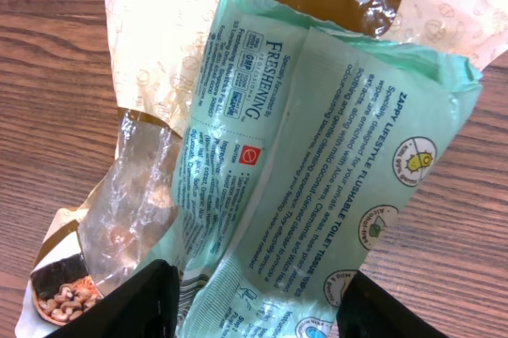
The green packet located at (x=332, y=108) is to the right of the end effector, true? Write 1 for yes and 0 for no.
1

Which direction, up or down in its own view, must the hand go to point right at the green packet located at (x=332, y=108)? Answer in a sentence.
In the gripper's camera frame, the direction toward the green packet located at (x=332, y=108) is up.

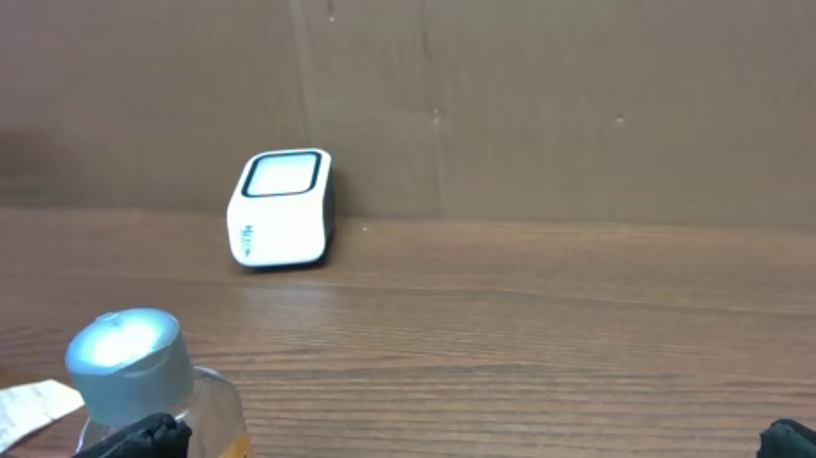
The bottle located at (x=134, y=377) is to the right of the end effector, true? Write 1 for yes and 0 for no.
0

